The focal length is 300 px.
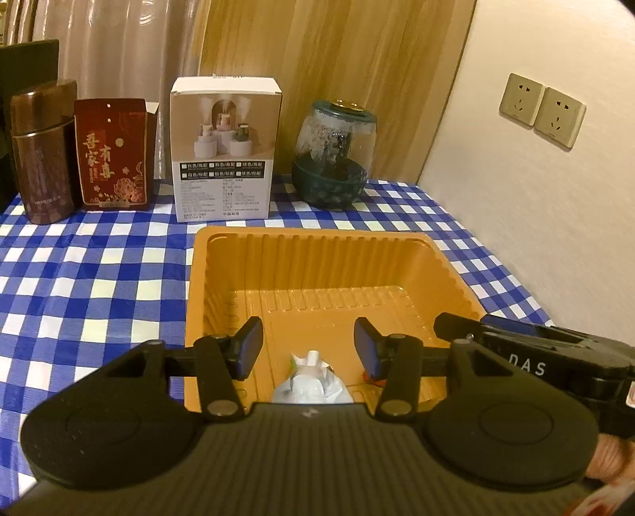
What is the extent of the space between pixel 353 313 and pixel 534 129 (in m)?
0.44

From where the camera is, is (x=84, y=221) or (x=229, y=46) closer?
(x=84, y=221)

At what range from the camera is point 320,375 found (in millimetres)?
193

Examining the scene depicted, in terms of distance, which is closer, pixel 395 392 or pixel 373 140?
pixel 395 392

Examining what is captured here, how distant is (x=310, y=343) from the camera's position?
0.28 m

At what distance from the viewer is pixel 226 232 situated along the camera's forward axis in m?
0.28

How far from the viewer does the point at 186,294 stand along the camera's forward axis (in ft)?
0.95

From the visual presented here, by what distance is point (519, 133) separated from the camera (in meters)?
0.40

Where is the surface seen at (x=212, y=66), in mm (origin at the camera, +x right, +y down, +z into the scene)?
(-149, -282, 370)

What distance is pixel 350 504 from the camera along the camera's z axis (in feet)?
0.11

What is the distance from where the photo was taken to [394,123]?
0.54 meters

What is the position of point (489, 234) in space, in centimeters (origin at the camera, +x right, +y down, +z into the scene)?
(34.6, -3.2, 49.3)

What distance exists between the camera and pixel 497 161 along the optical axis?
0.46 m

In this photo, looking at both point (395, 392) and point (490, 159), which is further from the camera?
point (490, 159)

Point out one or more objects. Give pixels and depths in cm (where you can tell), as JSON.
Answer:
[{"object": "brown canister", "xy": [43, 154]}, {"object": "orange plastic tray", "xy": [318, 254], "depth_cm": 31.3}, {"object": "red box", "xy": [113, 154], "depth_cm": 31.1}, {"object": "white carton", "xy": [224, 154], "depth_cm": 34.0}]

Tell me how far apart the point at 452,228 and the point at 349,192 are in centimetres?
23.0

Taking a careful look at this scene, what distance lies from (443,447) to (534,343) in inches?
4.37

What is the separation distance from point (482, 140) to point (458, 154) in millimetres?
69
